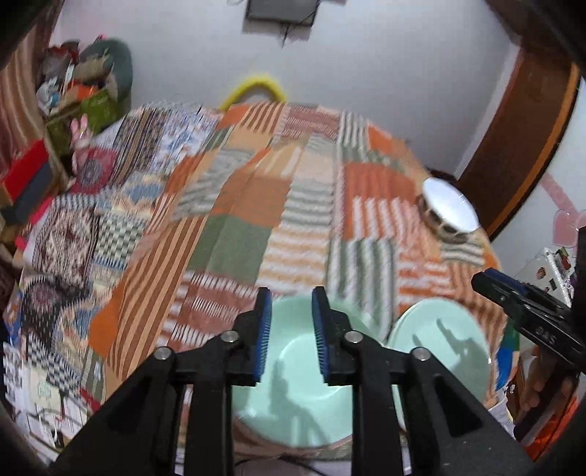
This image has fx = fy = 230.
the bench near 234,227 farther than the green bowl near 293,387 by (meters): 0.123
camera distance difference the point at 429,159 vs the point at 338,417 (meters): 1.658
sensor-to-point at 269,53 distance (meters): 1.048
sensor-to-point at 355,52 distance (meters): 1.072
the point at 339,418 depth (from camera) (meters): 0.169
